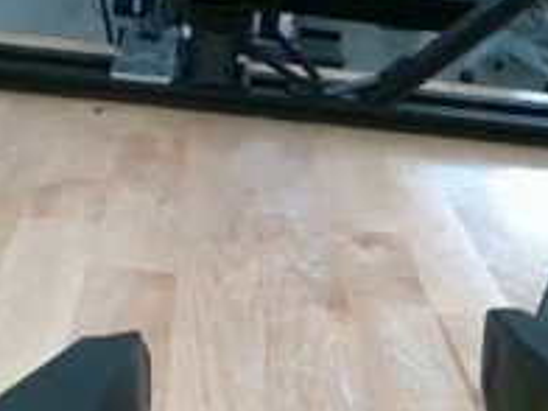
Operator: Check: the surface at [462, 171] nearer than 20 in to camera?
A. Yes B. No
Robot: B. No
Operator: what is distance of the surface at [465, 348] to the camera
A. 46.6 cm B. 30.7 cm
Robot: A. 46.6 cm
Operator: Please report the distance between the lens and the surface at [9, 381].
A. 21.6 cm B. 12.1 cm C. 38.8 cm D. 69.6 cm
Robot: C. 38.8 cm
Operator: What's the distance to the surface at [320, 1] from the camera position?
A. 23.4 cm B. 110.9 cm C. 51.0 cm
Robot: B. 110.9 cm
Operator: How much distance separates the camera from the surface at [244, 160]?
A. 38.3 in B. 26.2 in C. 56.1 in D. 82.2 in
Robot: B. 26.2 in
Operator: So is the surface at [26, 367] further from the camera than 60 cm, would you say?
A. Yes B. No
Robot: B. No
